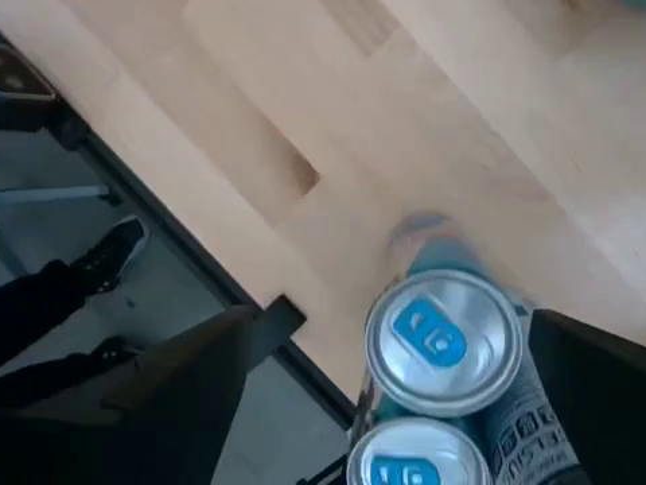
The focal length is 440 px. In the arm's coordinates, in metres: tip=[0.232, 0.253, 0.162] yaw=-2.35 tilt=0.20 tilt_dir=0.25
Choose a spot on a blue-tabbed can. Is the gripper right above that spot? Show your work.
Blue-tabbed can: at (438, 337)
Spot straight below the gripper: (402, 274)
Gap right in the picture ≈ 0.013 m
Gap up in the picture ≈ -0.020 m
Picture right, in the arm's axes = (cos(yaw), sin(yaw)) = (cos(-2.35), sin(-2.35)) = (-0.703, -0.711)
Picture up, in the arm's axes = (-sin(yaw), cos(yaw)) = (0.711, -0.703)
Move = gap right × picture right + gap up × picture up = 0.013 × (-0.703, -0.711) + (-0.020) × (0.711, -0.703) = (-0.023, 0.005) m
Target = tip + move = (0.232, 0.253) + (-0.023, 0.005) = (0.209, 0.258) m
Length of the move = √((-0.023)² + 0.005²) = 0.024 m
Lined up (within 0.02 m)? 0.024 ≥ 0.02, so no
